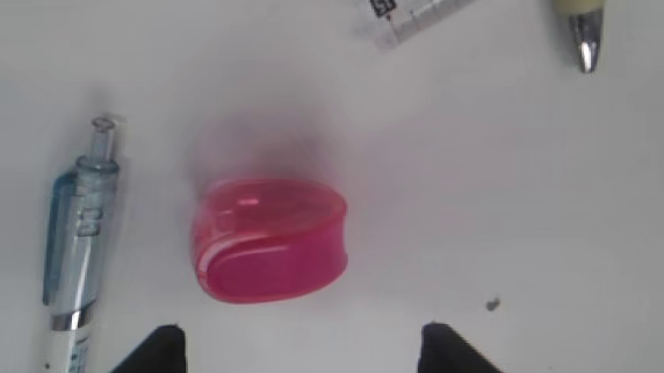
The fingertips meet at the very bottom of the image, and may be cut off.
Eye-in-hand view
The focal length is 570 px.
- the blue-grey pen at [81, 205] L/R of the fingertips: Left
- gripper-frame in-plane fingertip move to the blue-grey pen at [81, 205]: 58 millimetres left and 22 millimetres up
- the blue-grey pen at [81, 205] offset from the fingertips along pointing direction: 39 millimetres
